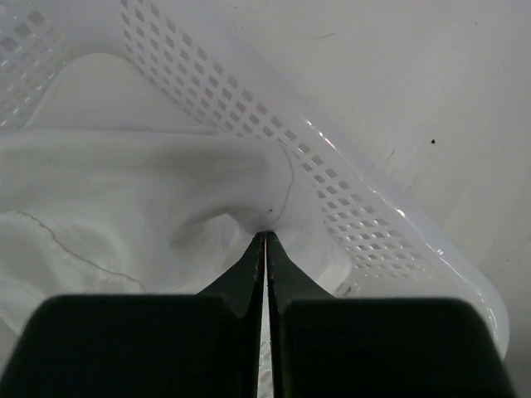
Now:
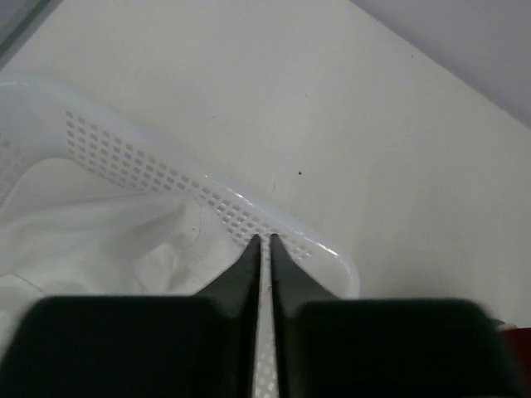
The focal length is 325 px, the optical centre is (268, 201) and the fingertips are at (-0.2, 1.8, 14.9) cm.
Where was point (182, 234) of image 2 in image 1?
[259, 206]
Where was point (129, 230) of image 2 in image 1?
[179, 184]
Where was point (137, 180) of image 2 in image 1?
[208, 108]
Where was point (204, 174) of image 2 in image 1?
[306, 120]
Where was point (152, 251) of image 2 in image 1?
[208, 221]
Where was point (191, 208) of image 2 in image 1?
[277, 168]
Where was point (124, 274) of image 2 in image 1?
[165, 240]
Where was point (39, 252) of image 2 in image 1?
[55, 186]
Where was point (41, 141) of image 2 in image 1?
[87, 24]
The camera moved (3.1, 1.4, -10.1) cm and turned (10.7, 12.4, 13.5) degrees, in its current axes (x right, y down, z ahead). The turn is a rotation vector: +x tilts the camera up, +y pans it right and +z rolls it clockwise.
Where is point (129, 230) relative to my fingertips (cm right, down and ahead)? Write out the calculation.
In image 1: (179, 184)
Lens distortion: small
Corrected for the turn = (179, 184) rotated by (-10.7, -12.4, -13.5) degrees = (102, 278)
Parallax in y = 278 − 230 = 48 px
Pixels from centre = 278 − 201 = 77 px
Depth = (focal length × move down − pixels from centre × move ahead) ÷ parallax = (325 × 1.4 − 77 × (-10.1)) ÷ 48 = (455 − (-777.7)) ÷ 48 = 1232.7 ÷ 48 = 25.7 cm
Right of the camera = (x − centre x) × depth ÷ focal length = (129 − 268) × 25.7 ÷ 325 = -11.0 cm
Down from the camera = (y − centre y) × depth ÷ focal length = (230 − 201) × 25.7 ÷ 325 = 2.3 cm
Offset = (right, down, depth) − fingertips = (-11.0, 2.3, 25.7) − (-0.2, 1.8, 14.9) = (-10.8, 0.5, 10.8) cm
Between the fingers? no
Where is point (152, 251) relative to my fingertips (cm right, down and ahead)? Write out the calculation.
In image 1: (208, 221)
Lens distortion: small
Corrected for the turn = (208, 221) rotated by (-10.7, -12.4, -13.5) degrees = (143, 310)
Parallax in y = 310 − 251 = 59 px
Pixels from centre = 310 − 201 = 109 px
Depth = (focal length × move down − pixels from centre × move ahead) ÷ parallax = (325 × 1.4 − 109 × (-10.1)) ÷ 59 = (455 − (-1100.9)) ÷ 59 = 1555.9 ÷ 59 = 26.4 cm
Right of the camera = (x − centre x) × depth ÷ focal length = (152 − 268) × 26.4 ÷ 325 = -9.4 cm
Down from the camera = (y − centre y) × depth ÷ focal length = (251 − 201) × 26.4 ÷ 325 = 4.1 cm
Offset = (right, down, depth) − fingertips = (-9.4, 4.1, 26.4) − (-0.2, 1.8, 14.9) = (-9.2, 2.3, 11.5) cm
Between the fingers? no
